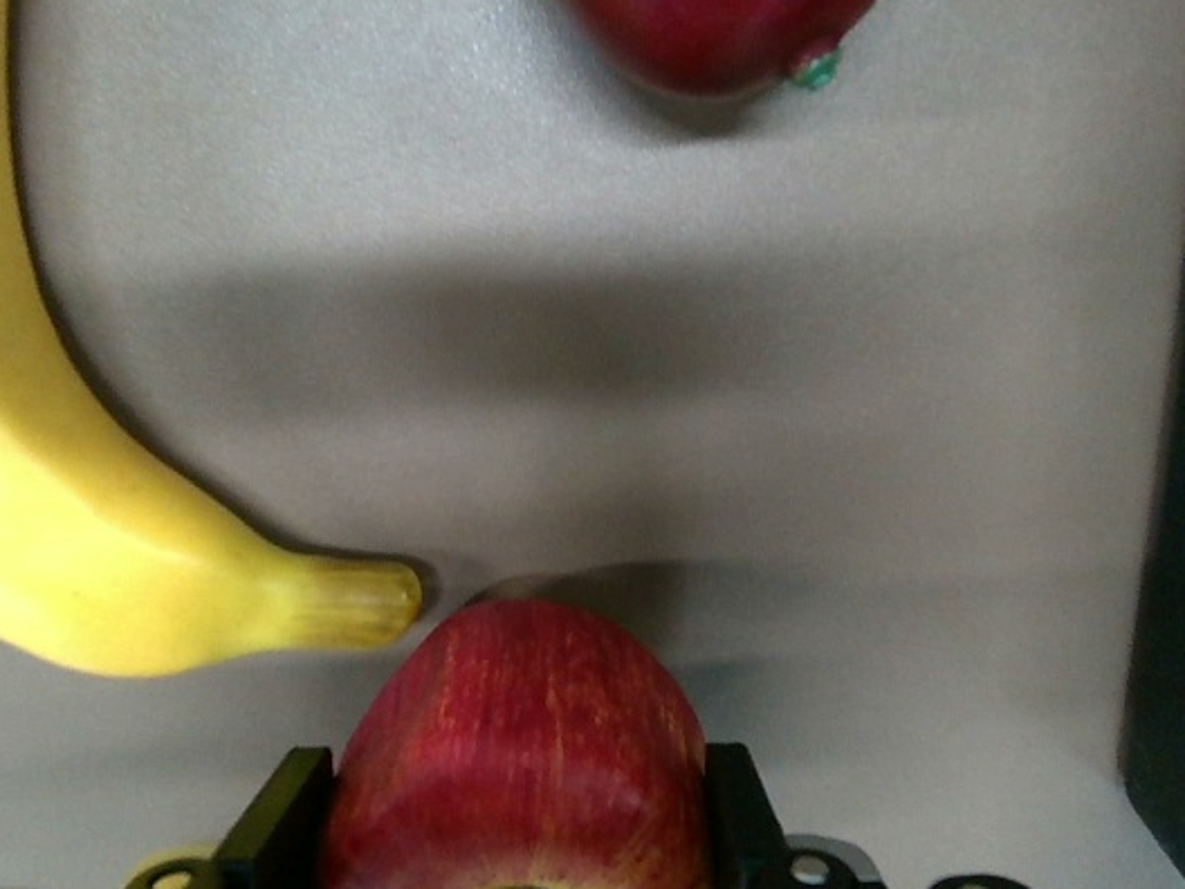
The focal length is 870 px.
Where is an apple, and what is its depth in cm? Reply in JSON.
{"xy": [515, 827], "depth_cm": 12.5}
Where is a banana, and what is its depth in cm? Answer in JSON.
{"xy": [7, 499], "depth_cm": 13.6}
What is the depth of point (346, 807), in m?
0.136
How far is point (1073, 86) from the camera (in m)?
0.152
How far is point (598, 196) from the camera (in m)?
0.156
